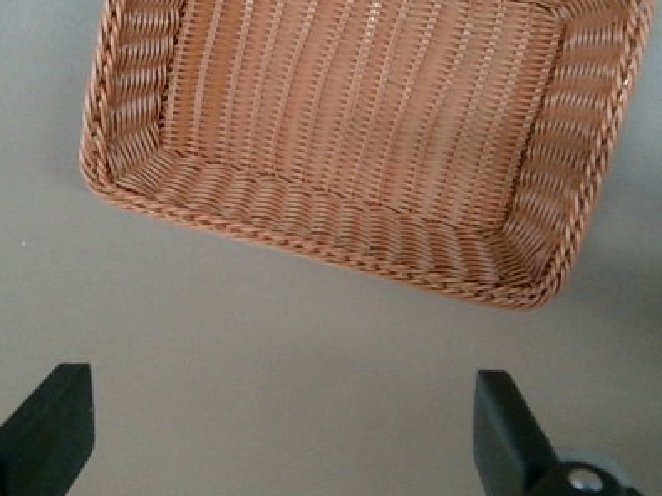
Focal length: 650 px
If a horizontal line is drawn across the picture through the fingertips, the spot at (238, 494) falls below it.
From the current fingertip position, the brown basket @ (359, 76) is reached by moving 0.035 m to the right, 0.096 m up and 0.327 m forward.
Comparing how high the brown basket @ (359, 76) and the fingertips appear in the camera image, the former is higher.
